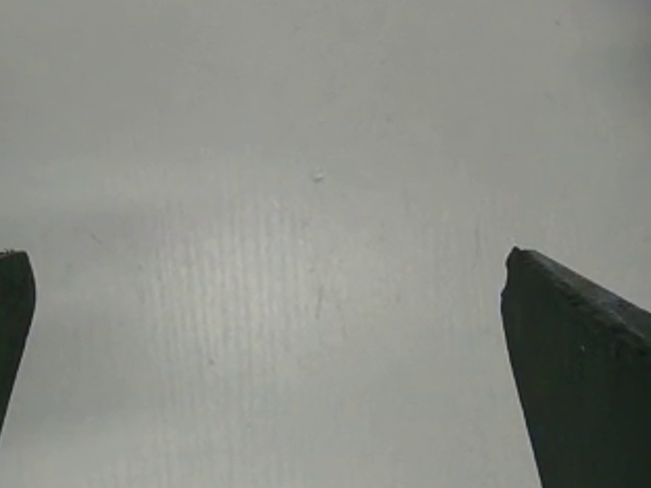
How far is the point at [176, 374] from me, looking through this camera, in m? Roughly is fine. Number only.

0.31

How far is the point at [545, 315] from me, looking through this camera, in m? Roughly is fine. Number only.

0.13

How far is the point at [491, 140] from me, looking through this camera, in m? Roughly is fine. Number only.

0.36

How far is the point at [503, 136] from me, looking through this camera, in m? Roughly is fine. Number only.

0.36

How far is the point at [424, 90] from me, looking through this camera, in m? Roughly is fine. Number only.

0.35

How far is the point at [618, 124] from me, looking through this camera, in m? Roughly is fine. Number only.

0.39

